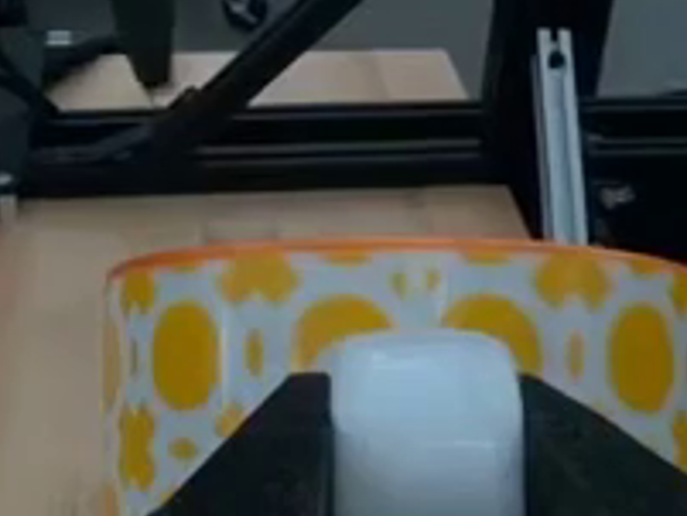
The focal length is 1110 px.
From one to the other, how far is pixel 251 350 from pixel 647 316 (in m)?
0.048

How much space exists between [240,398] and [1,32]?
2.188 feet

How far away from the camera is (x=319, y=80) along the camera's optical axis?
2.638ft

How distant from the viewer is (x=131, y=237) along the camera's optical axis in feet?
2.148

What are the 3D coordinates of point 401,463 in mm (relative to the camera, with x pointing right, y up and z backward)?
(5, -18, -96)

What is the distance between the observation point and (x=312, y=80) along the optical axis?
31.62 inches

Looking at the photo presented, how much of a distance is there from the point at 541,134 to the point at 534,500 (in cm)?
58.6

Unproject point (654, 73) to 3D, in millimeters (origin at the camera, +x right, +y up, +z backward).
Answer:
(728, 434, -2599)

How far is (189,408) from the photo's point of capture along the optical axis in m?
0.138

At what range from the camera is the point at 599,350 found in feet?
0.431

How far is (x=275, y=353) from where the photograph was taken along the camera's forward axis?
13.1 cm

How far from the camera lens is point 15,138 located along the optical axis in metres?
0.676

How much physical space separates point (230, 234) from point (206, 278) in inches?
20.93

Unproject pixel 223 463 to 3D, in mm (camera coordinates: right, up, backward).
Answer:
(-9, -16, -84)

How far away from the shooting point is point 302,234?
0.668 metres

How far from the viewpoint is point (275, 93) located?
78.4 cm

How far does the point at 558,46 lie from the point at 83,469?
0.366m

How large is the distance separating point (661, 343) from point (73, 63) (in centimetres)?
71.3
